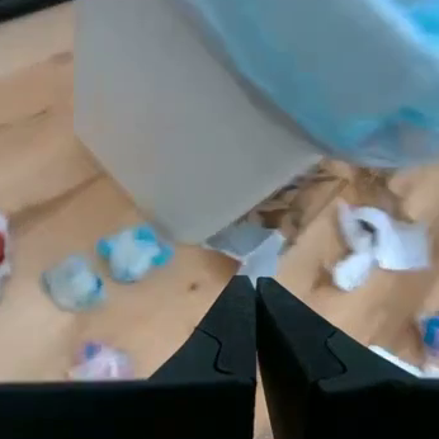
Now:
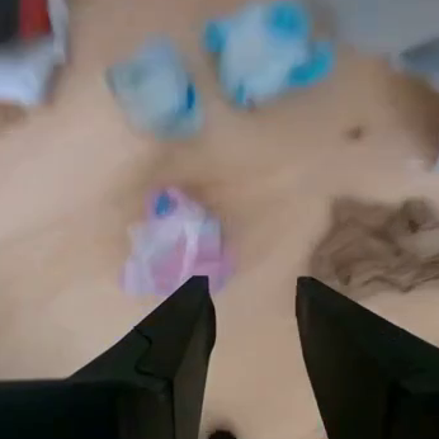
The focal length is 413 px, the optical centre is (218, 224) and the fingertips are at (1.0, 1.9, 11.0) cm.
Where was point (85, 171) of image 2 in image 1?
[30, 342]
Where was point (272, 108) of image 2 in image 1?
[145, 281]
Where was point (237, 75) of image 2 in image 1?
[122, 265]
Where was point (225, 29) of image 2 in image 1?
[111, 243]
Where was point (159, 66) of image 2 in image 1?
[81, 267]
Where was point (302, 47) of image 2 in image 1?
[155, 246]
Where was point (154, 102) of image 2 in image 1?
[79, 288]
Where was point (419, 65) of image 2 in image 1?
[217, 246]
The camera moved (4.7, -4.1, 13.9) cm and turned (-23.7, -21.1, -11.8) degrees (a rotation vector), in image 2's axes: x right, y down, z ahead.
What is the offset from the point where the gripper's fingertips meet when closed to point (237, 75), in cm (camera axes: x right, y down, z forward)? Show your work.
In image 1: (122, 265)
Lens distortion: small
Corrected for the turn = (122, 265) rotated by (23.7, 21.1, 11.8) degrees = (288, 84)
Shift in x = 288 - 237 = 51 px
Pixels from centre = 288 - 218 = 70 px
Depth = (focal length * move right - pixels from centre * move ahead) / shift = (413 * 4.7 - 70 * 13.9) / 51 = (1941.1 - 973) / 51 = 968.1 / 51 = 19.0 cm
Right of the camera = (x - centre x) * depth / focal length = (237 - 218) * 19.0 / 413 = 0.9 cm
Down from the camera = (y - centre y) * depth / focal length = (75 - 224) * 19.0 / 413 = -6.9 cm
Offset = (right, down, depth) - fingertips = (0.9, -6.9, 19.0) - (1.0, 1.9, 11.0) = (-0.1, -8.8, 8.0) cm
Would the fingertips close on that exact spot? no
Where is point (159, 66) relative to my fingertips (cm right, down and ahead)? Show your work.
In image 1: (81, 267)
Lens distortion: small
Corrected for the turn = (81, 267) rotated by (23.7, 21.1, 11.8) degrees = (248, 80)
Shift in x = 248 - 159 = 89 px
Pixels from centre = 248 - 218 = 30 px
Depth = (focal length * move right - pixels from centre * move ahead) / shift = (413 * 4.7 - 30 * 13.9) / 89 = (1941.1 - 417) / 89 = 1524.1 / 89 = 17.1 cm
Right of the camera = (x - centre x) * depth / focal length = (159 - 218) * 17.1 / 413 = -2.4 cm
Down from the camera = (y - centre y) * depth / focal length = (66 - 224) * 17.1 / 413 = -6.5 cm
Offset = (right, down, depth) - fingertips = (-2.4, -6.5, 17.1) - (1.0, 1.9, 11.0) = (-3.4, -8.4, 6.1) cm
Would the fingertips close on that exact spot? no
